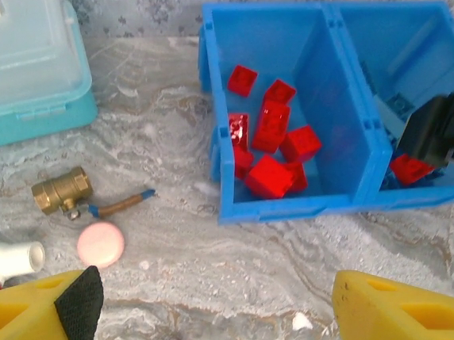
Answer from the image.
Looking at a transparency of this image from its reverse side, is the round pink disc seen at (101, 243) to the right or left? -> right
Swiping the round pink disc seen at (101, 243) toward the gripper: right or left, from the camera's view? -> right
